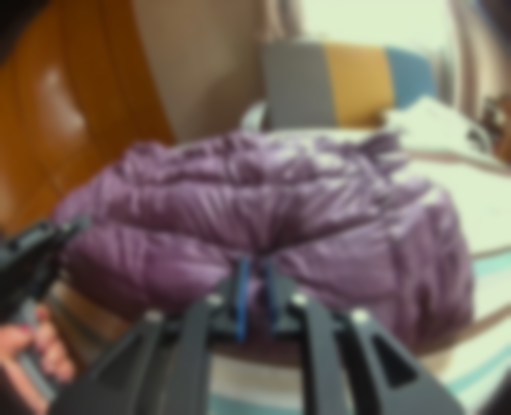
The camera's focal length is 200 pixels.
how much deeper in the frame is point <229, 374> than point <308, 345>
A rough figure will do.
~2 inches.

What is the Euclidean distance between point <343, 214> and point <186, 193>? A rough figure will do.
~5 inches.

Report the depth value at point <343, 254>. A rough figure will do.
~5 inches.

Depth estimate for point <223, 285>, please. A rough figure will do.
~4 inches.

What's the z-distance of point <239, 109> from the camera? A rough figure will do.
~52 inches.

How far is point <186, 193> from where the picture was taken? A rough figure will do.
~7 inches.

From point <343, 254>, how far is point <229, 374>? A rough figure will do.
~5 inches.

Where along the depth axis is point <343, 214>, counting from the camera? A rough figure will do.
~5 inches.

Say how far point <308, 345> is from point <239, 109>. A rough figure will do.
~59 inches.

